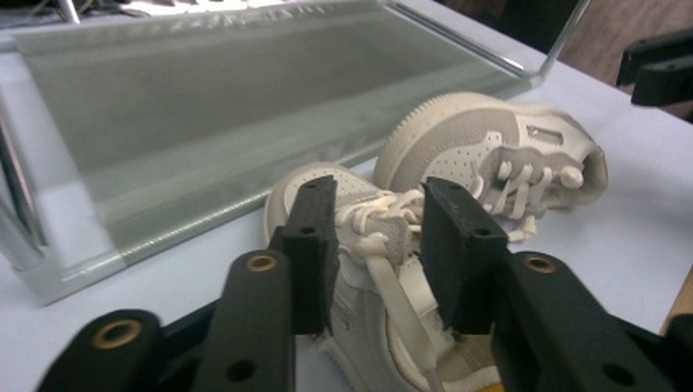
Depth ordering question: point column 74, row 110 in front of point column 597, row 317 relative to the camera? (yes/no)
no
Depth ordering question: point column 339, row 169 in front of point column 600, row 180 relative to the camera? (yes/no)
yes
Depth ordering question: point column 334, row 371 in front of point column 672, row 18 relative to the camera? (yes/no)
yes
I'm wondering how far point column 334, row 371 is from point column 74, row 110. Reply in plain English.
Straight-line distance, point column 74, row 110 to point column 334, row 371: 25.2cm.
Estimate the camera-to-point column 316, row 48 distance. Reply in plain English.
The distance from the camera to point column 316, row 48 is 38.3cm.
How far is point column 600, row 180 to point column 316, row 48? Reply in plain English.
A string stretched from point column 600, row 180 to point column 316, row 48 would measure 29.2cm.
